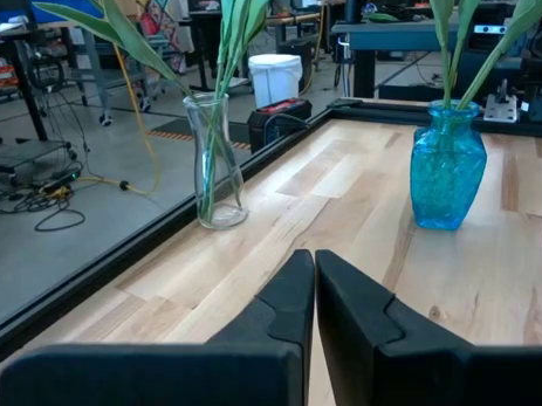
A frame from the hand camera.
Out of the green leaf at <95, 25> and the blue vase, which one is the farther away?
the blue vase
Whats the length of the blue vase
0.121 m
